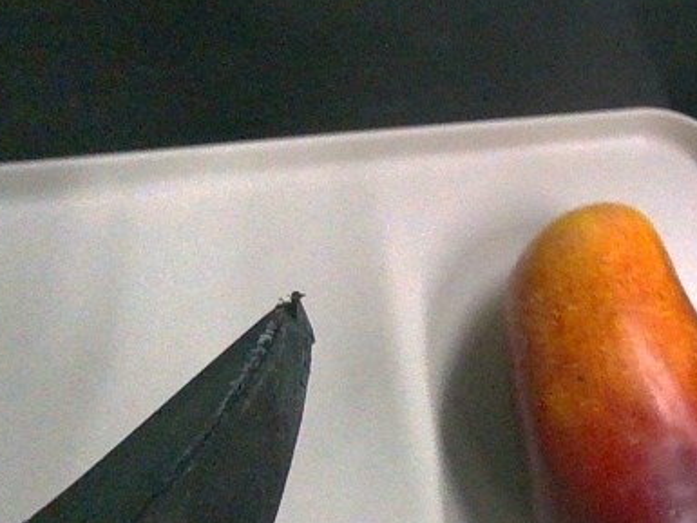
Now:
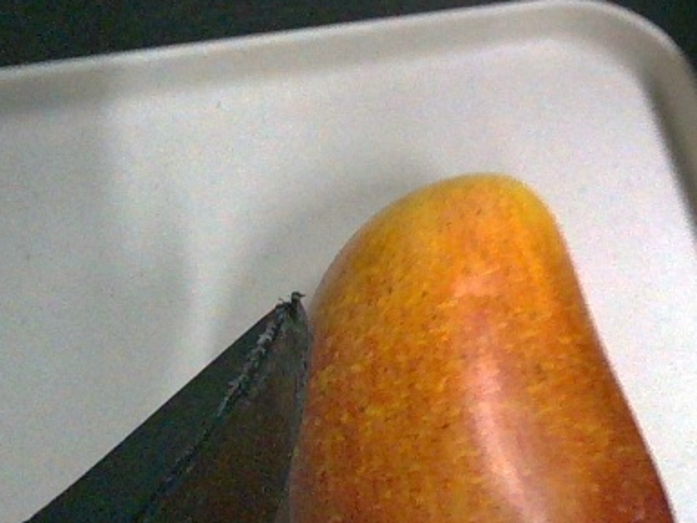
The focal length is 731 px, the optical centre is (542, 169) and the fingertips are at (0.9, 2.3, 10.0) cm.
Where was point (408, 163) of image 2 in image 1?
[548, 208]
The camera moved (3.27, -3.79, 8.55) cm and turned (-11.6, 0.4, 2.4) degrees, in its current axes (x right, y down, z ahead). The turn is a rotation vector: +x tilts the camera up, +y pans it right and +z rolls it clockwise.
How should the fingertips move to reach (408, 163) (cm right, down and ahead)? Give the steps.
Same point in image 1: (548, 208)
Lens distortion: small
Without the rotation = (548, 208) rotated by (11.6, -0.4, -2.4) degrees = (541, 59)
Disparity in x = 541 - 408 = 133 px
Pixels from centre = 541 - 542 = -1 px
Depth = (focal length * move right - pixels from centre * move ahead) / disparity = (731 * 3.27 - (-1) * 8.55) / 133 = (2390.37 - (-8.55)) / 133 = 2398.92 / 133 = 18.0 cm
Right of the camera = (x - centre x) * depth / focal length = (408 - 542) * 18.0 / 731 = -3.3 cm
Down from the camera = (y - centre y) * depth / focal length = (163 - 169) * 18.0 / 731 = -0.1 cm
Offset = (right, down, depth) - fingertips = (-3.3, -0.1, 18.0) - (0.9, 2.3, 10.0) = (-4.2, -2.4, 8.0) cm
Between the fingers? no
